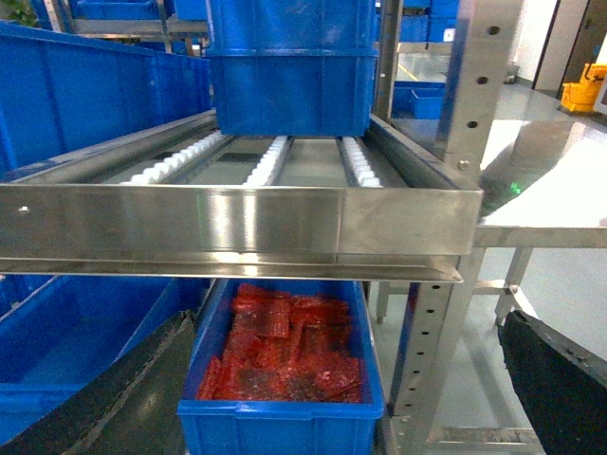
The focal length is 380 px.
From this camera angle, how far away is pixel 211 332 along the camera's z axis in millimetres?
800

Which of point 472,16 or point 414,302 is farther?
point 414,302

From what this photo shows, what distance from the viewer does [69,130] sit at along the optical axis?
21.09 inches

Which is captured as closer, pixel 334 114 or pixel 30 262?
pixel 30 262

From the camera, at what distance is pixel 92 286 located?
1026 mm

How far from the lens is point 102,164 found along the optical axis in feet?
1.710

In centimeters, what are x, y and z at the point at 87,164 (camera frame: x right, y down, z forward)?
(-28.1, -9.2, 48.3)

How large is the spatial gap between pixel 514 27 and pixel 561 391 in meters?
0.418

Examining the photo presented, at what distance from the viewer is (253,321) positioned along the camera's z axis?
3.003 feet

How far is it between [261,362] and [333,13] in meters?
0.701

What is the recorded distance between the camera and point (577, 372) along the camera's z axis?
76 millimetres

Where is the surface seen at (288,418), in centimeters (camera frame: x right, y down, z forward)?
(-3.2, 28.7, 60.0)

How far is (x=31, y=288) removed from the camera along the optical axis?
1.145 meters

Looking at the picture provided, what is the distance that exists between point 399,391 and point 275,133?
572mm

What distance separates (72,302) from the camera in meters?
1.029

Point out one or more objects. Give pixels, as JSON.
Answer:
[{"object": "steel table", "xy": [550, 190]}]

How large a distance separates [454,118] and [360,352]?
0.491 metres

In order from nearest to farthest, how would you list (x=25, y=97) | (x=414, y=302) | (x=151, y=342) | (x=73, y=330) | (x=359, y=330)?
(x=151, y=342) < (x=25, y=97) < (x=414, y=302) < (x=359, y=330) < (x=73, y=330)
